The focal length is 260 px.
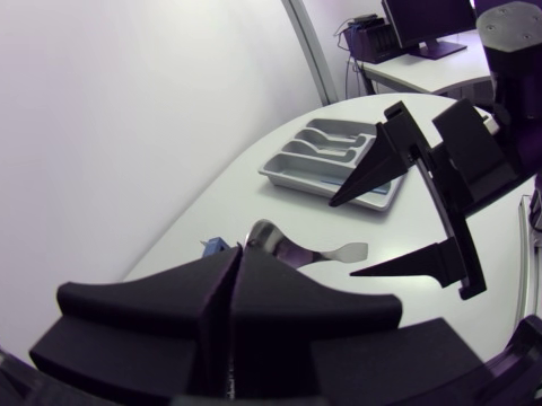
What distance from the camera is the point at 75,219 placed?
536mm

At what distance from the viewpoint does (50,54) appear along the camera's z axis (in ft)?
1.256

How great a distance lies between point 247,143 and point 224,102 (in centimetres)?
19.5

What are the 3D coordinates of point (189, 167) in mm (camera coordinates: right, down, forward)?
(-267, -115, 800)

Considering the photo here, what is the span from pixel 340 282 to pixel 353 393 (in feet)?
1.394

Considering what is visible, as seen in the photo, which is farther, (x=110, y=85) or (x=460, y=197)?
(x=110, y=85)

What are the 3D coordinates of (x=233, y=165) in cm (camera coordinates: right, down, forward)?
(-13.3, -13.3, 89.0)

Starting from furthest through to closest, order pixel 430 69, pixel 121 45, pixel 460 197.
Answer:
pixel 430 69
pixel 121 45
pixel 460 197

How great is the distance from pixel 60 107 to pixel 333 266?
0.737m

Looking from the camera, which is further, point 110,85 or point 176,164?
point 176,164

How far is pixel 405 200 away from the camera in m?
0.486

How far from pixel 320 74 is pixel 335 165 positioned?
514 millimetres

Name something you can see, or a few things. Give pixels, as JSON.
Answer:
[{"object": "grey drawer organizer", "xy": [330, 159]}, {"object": "spoon", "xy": [291, 247]}]

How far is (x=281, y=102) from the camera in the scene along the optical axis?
1.095m

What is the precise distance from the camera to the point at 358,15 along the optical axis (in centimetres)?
154.3

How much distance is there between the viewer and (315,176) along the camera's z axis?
0.656m

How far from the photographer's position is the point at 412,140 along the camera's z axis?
0.536ft

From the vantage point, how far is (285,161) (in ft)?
2.334
